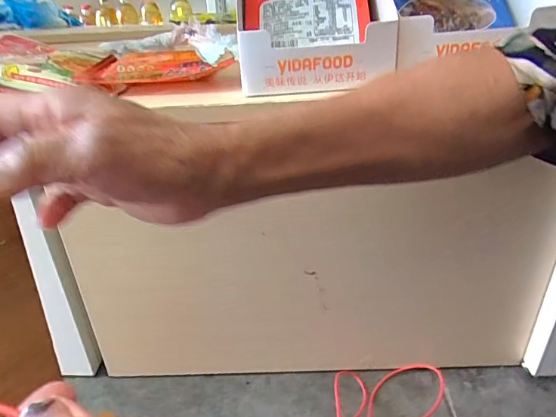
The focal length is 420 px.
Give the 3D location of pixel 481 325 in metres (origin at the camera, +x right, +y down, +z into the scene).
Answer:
(0.220, 0.126, 0.460)

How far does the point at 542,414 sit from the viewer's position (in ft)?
1.449

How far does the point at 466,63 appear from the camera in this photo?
241mm

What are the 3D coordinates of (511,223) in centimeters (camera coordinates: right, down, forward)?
(22.4, 1.4, 41.1)

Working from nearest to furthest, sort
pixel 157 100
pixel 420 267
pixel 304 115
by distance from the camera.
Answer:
pixel 304 115 → pixel 157 100 → pixel 420 267

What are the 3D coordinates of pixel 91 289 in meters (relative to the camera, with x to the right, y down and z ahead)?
(-0.192, 0.084, 0.428)

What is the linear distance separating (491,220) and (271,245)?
0.701ft

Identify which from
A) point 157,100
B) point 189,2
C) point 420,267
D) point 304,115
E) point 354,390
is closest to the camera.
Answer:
point 304,115

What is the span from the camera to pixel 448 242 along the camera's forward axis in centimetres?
42.2

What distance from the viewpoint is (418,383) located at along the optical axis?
476 millimetres

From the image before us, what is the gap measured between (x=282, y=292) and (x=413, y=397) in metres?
0.188

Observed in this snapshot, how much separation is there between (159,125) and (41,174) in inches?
2.10

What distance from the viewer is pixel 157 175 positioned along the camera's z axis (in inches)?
7.09

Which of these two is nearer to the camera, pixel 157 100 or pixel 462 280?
pixel 157 100

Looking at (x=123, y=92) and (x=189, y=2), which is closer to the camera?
(x=123, y=92)

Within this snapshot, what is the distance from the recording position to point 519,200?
39.9cm

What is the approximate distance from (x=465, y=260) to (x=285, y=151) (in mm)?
296

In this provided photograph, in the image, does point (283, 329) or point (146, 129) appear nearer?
point (146, 129)

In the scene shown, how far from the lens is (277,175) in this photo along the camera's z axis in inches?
8.59

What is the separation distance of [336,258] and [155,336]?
220 mm

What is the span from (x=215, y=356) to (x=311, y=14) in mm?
372

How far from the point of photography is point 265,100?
0.329 meters

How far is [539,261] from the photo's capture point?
16.79 inches
